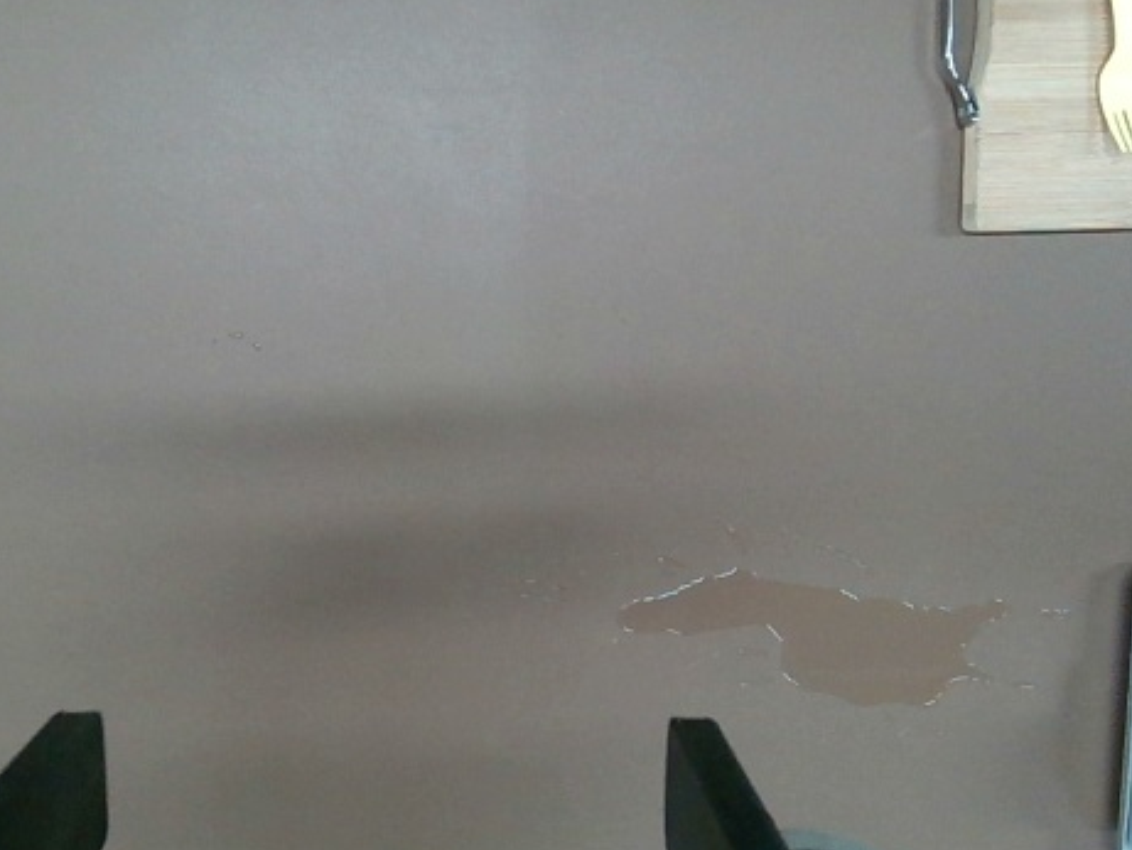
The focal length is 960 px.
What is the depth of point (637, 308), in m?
0.545
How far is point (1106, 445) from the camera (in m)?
0.566
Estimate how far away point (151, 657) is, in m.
0.564
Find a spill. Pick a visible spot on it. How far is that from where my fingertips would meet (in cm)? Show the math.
Where the fingertips would meet: pixel (389, 739), depth ≈ 16.4 cm
Spill: pixel (853, 649), depth ≈ 57.9 cm
Forward = object depth - fingertip depth = 57.9 - 16.4 = 41.5 cm
Right of the fingertips ≈ 25.7 cm
Down from the fingertips ≈ 10.3 cm
Total distance = √(forward² + right² + down²) = √(41.5² + 25.7² + 10.3²) = 49.9 cm
